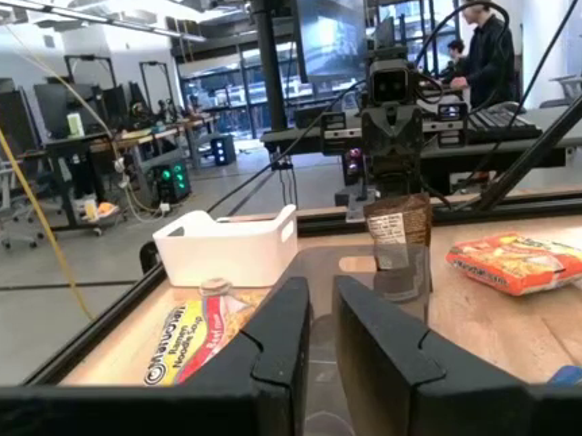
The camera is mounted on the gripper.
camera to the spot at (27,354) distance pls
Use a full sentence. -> The spot at (27,354) is at a depth of 88.1 in.
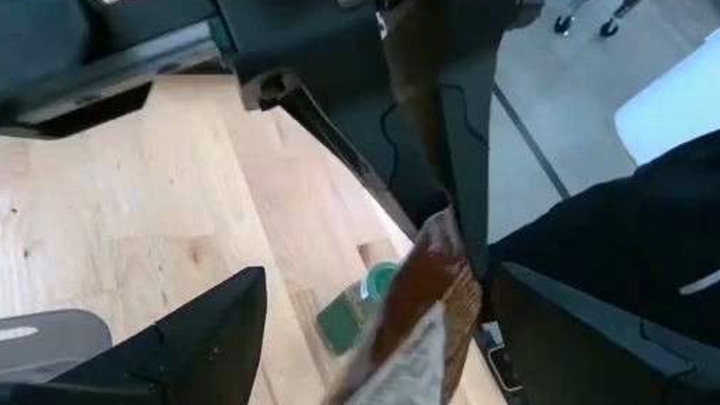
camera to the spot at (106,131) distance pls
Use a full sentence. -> The spot at (106,131) is at a depth of 17.1 in.
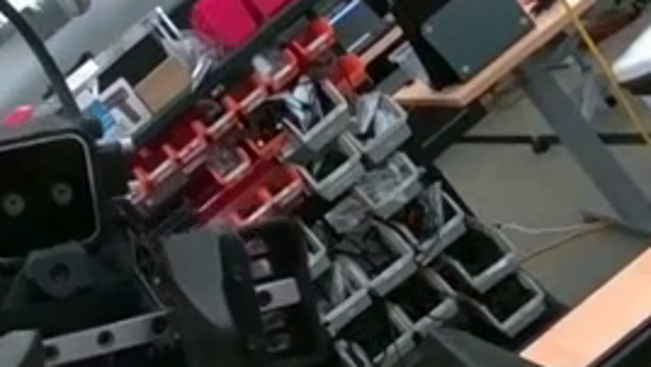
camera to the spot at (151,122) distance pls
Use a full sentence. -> The spot at (151,122) is at a depth of 82.1 in.
